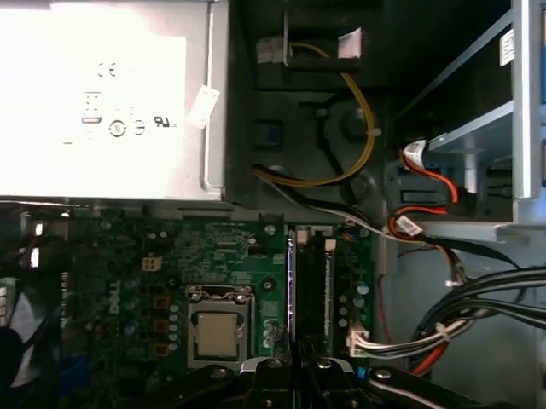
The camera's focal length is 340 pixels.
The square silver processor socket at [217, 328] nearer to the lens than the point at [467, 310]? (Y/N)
N.

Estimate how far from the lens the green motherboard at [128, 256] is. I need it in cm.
26.8 cm.

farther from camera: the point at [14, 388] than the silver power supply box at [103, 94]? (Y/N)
Y.

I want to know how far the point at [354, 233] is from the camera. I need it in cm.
26.2 cm.

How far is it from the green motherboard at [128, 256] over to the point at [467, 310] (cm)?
24.4 cm.

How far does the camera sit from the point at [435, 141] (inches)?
7.8 in.

